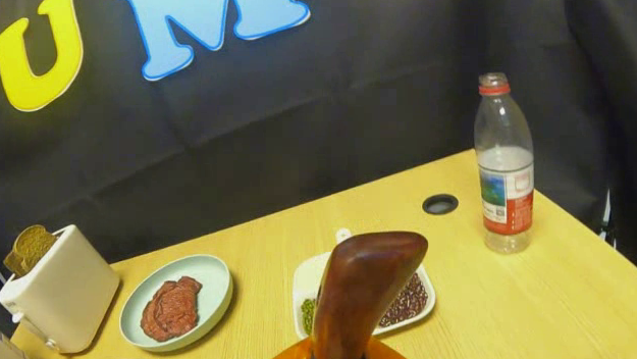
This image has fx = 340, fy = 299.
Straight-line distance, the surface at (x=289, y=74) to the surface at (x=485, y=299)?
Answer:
503 mm
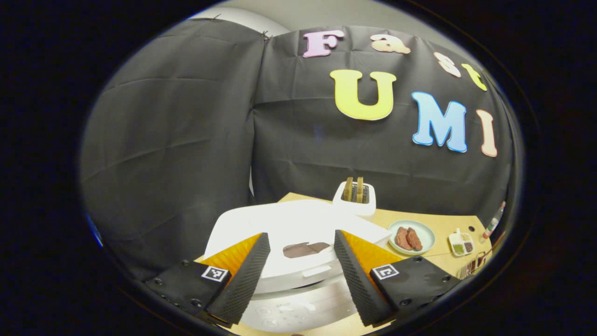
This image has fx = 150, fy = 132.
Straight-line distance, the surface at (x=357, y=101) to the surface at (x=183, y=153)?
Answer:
907 mm
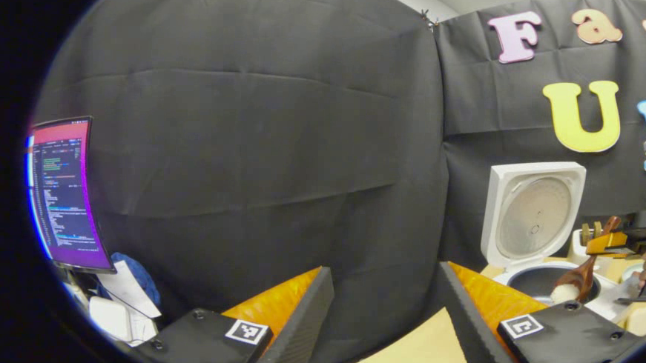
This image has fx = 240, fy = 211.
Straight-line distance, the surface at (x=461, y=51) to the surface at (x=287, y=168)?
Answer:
1135 mm
